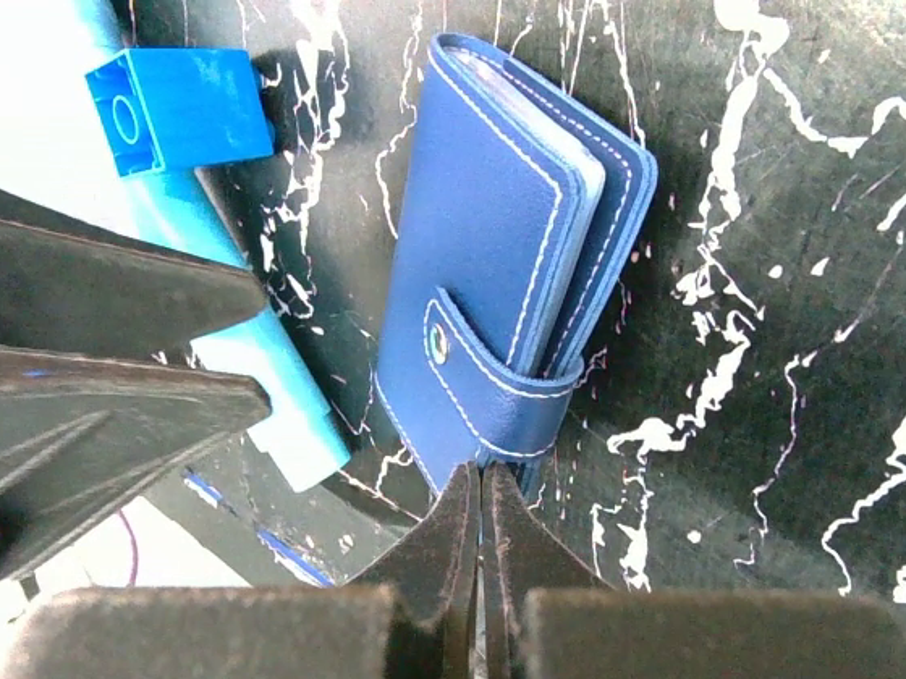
Prompt: If I'm facing the camera, should I look to my right or left of the small blue toy brick at <182, 109> to find the metal snap at <436, 338>?
Response: left

Prompt: If a tool sweeps the small blue toy brick at <182, 109> leftward in the camera image, does the small blue toy brick at <182, 109> get closer to the metal snap at <436, 338>?
Response: no

